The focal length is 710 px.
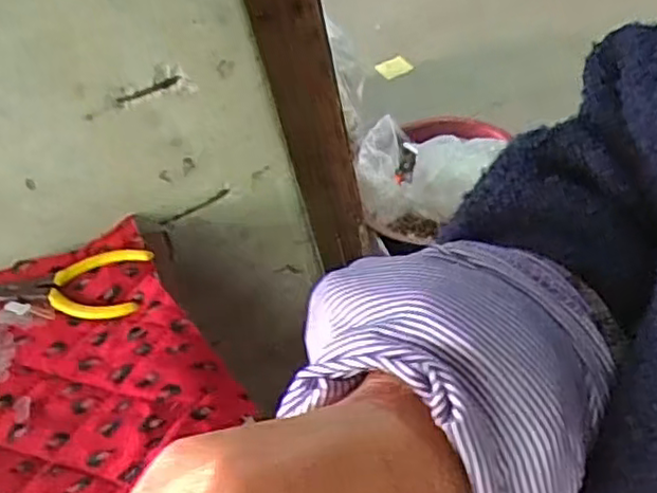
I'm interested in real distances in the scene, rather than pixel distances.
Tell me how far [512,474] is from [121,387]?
0.265 metres

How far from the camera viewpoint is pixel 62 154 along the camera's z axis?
1.536 ft

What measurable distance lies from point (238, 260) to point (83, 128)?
6.73 inches

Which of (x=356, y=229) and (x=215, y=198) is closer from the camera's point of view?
(x=215, y=198)

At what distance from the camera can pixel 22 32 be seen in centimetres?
41.0

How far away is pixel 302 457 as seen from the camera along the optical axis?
0.603 ft

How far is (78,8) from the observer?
0.414m

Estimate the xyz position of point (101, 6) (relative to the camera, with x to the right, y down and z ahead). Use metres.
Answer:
(-0.131, -0.138, 0.418)

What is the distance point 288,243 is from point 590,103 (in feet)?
0.992

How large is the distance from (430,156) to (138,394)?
108.8 centimetres

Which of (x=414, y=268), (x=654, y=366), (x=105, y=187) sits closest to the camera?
(x=654, y=366)

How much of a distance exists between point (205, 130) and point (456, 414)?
0.335 meters

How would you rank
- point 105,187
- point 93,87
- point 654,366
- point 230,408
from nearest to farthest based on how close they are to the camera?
point 654,366
point 230,408
point 93,87
point 105,187

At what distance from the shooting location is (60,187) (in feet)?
1.586

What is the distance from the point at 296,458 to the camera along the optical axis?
0.182 m

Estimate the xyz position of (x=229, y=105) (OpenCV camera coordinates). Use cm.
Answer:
(-6.6, -9.5, 48.0)

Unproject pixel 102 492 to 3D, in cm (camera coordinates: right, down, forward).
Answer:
(-11.5, 12.5, 36.9)

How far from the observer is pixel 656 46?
32.6 cm

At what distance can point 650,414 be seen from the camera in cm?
22.6

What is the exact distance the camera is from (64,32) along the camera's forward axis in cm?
41.9

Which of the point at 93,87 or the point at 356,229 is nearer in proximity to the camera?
the point at 93,87

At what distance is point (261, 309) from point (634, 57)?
15.40 inches

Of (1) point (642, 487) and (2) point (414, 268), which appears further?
(2) point (414, 268)
